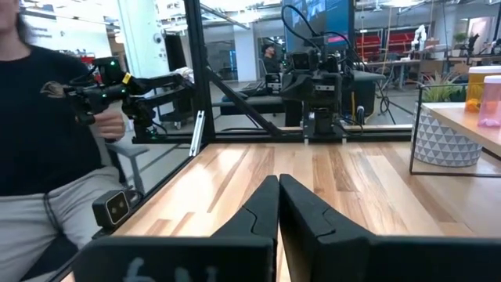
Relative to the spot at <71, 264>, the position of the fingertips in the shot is higher.
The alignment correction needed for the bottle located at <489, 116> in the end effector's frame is 0.302m to the right and 0.029m down.
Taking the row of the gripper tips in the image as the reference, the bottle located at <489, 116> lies above it.
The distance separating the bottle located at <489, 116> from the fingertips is 0.380m.
